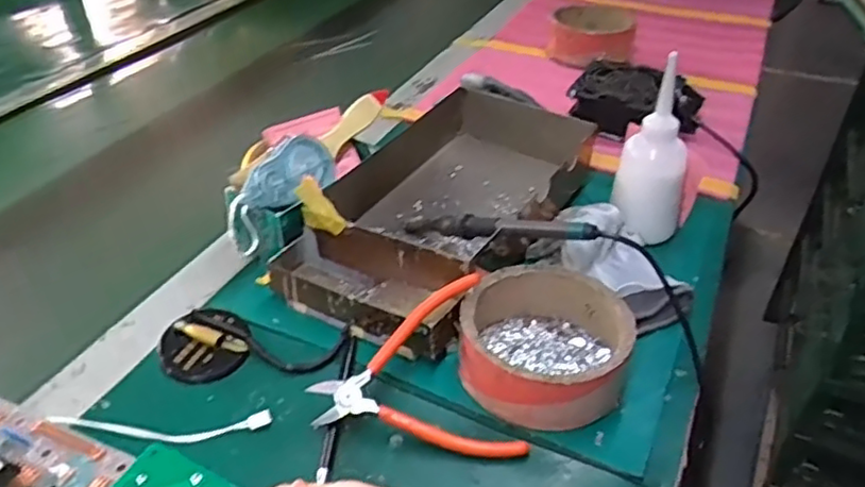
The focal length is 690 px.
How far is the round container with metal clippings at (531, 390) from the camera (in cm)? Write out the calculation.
Endpoints: (458, 348), (633, 347)
Physical span ≈ 13.0 cm
Apparent span = √((633 - 458)² + (348 - 347)²) = 175 px
Distance from the camera = focal length · physical span / apparent span = 690 · 13.0 / 175 = 51.3 cm
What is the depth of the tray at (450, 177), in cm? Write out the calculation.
Endpoints: (518, 101), (339, 325)
Physical span ≈ 27.1 cm
Apparent span = √((518 - 339)² + (325 - 101)²) = 287 px
Distance from the camera = focal length · physical span / apparent span = 690 · 27.1 / 287 = 65.2 cm
